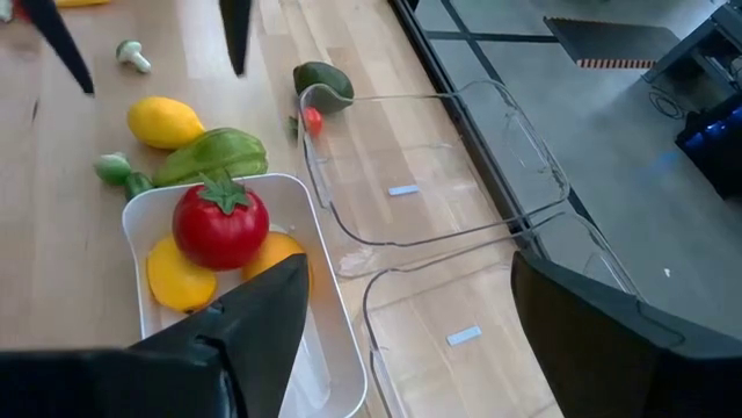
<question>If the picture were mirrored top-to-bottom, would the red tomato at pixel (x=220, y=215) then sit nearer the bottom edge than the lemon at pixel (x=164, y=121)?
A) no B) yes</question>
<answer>A)</answer>
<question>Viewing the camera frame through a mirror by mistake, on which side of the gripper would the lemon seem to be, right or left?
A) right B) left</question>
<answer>A)</answer>
